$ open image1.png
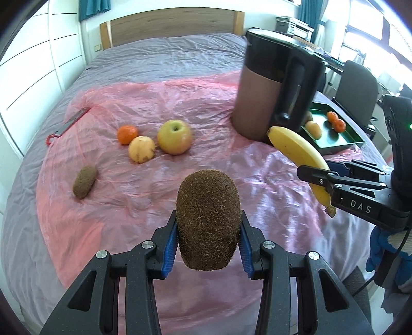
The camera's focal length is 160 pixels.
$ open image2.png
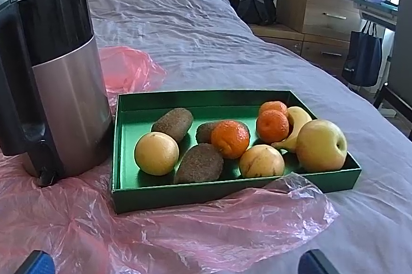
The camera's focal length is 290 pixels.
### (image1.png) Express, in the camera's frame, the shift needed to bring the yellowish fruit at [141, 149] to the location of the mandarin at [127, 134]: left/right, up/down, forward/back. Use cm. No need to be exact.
Left 5 cm, up 4 cm and forward 2 cm

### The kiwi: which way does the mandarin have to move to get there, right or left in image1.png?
Right

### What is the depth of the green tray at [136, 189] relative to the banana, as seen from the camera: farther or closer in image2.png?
Closer

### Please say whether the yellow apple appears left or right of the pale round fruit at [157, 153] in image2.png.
Right

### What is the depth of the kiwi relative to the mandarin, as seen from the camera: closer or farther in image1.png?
Closer

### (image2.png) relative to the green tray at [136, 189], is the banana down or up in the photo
Up

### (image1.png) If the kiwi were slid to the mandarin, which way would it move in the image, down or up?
Up

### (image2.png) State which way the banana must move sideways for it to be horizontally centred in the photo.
Left

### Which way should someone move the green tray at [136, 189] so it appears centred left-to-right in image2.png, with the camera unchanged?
Right

